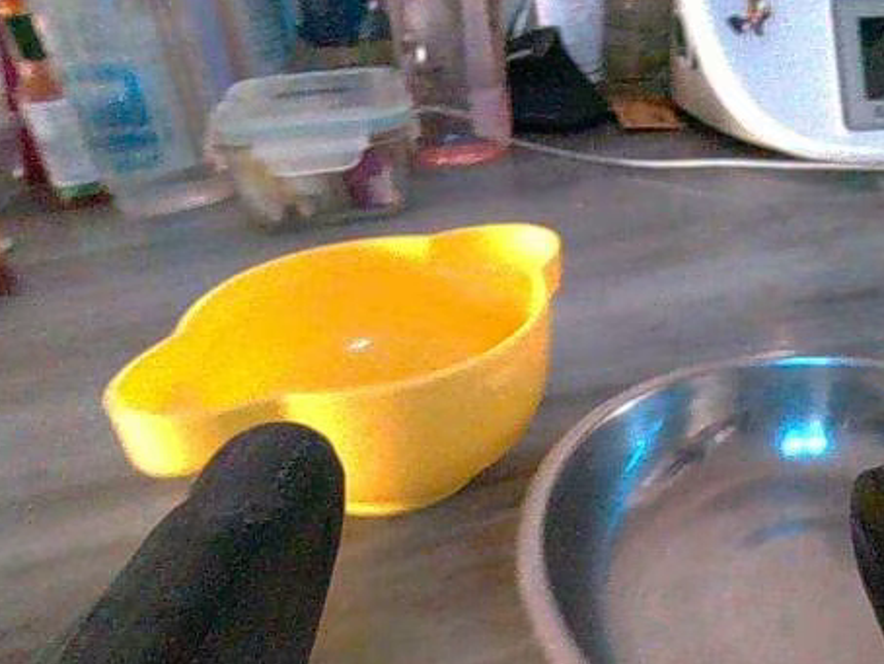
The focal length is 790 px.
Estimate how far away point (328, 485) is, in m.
0.094
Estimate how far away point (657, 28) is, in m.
0.610
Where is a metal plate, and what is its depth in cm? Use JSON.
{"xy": [694, 596], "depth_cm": 19.5}
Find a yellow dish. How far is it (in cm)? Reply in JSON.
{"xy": [400, 343], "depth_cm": 27.1}
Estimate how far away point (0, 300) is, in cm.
38.1
